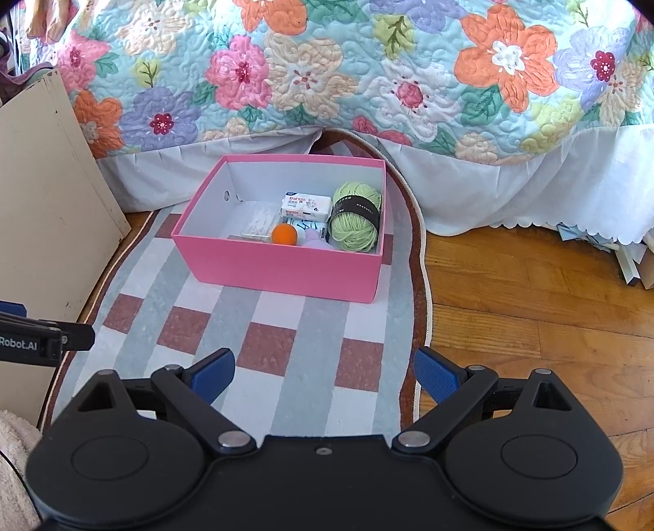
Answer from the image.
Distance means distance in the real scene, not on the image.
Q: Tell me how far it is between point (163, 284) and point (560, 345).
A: 67.5 centimetres.
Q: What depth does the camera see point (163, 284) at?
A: 46.7 centimetres.
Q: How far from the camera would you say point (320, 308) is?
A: 43.5 centimetres.
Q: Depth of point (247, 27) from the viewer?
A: 34.9 centimetres.
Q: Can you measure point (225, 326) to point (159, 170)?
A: 37.0 centimetres.
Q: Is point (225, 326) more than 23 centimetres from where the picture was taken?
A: Yes.
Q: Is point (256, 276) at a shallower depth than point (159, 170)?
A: Yes.
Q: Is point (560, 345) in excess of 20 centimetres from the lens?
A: Yes.
